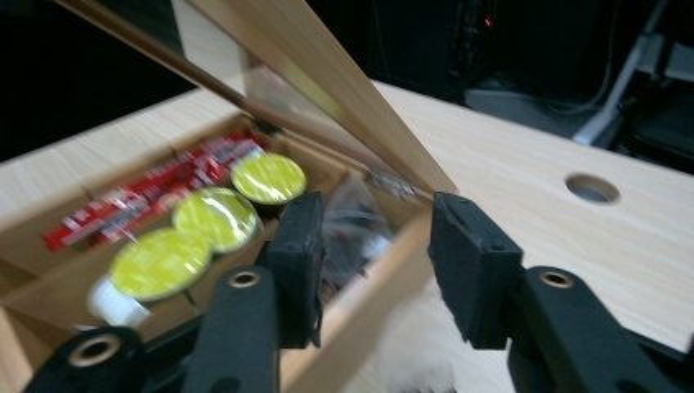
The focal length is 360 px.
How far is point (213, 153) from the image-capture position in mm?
286

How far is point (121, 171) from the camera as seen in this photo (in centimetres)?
27.7

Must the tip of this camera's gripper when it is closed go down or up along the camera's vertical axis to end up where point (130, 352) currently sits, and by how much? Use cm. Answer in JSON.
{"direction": "down", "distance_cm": 1.7}

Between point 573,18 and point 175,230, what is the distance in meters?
1.793

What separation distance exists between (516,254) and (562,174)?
0.378m

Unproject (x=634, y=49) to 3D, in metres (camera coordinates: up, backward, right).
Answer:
(0.641, -1.533, 1.256)

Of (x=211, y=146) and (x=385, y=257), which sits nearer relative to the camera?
(x=385, y=257)

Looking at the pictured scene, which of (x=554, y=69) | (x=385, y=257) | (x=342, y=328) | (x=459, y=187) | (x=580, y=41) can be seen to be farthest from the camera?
(x=554, y=69)

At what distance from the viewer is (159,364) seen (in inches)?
2.48

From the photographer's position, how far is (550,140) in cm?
44.2

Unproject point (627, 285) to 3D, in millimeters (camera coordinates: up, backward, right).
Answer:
(-69, -276, 221)

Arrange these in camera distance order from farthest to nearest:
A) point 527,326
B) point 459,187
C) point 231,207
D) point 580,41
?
point 580,41, point 459,187, point 231,207, point 527,326

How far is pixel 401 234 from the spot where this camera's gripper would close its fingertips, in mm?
107

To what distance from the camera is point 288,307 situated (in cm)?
7.5

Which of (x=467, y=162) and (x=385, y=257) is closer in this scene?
(x=385, y=257)

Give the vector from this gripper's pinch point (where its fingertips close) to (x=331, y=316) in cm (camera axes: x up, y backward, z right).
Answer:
(-5.1, -6.5, -1.6)

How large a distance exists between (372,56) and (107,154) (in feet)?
5.333

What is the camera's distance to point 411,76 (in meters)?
1.813

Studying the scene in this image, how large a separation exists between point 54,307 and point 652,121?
1196mm

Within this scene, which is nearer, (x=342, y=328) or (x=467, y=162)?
(x=342, y=328)

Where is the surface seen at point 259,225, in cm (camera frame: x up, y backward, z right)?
(-1.9, -24.7, -6.0)

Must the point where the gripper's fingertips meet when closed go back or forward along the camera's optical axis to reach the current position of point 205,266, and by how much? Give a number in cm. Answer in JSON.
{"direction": "forward", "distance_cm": 8.6}

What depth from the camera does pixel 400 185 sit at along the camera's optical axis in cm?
24.9

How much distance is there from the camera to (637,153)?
887 mm

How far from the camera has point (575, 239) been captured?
0.313 m

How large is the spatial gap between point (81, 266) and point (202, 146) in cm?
14.2

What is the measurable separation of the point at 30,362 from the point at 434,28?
1.794m
